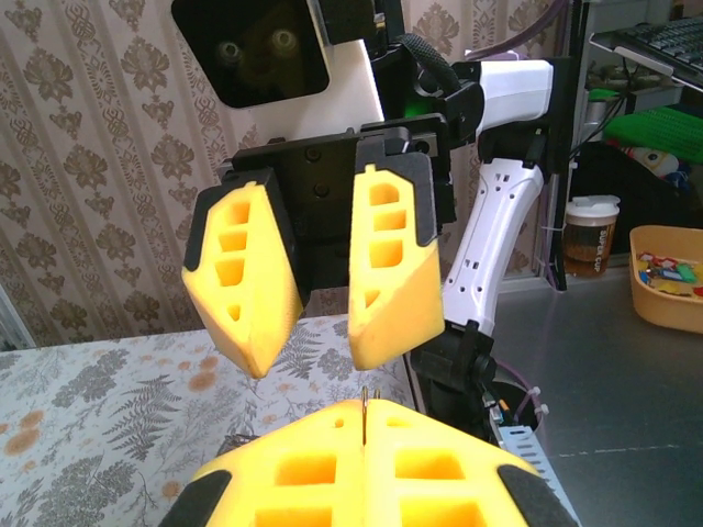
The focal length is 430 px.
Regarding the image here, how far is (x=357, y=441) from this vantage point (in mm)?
71

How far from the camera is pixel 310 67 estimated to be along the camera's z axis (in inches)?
5.64

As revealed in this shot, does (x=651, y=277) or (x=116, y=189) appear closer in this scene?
(x=116, y=189)

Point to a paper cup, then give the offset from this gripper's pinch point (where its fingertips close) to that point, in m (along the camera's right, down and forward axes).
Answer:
(591, 234), offset (0.411, -0.086, 0.649)

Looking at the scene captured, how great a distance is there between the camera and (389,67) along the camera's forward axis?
0.245 meters

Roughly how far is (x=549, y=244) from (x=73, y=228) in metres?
0.832

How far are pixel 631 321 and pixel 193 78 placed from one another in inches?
30.05

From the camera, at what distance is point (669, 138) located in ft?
3.770

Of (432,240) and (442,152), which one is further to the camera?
(442,152)

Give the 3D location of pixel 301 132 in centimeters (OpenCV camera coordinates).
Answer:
(-2.1, -5.3, 17.0)

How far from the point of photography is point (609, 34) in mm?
585

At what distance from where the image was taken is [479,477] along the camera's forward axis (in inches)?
2.40

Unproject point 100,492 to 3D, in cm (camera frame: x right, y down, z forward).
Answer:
(-29.8, 26.7, 49.5)

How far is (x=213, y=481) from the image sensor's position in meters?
0.061

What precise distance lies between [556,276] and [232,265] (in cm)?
74.8

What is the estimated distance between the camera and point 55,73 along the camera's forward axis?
0.613m

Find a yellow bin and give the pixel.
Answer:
(668, 291)

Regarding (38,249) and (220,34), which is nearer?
(220,34)

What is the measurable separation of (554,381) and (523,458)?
0.449 ft
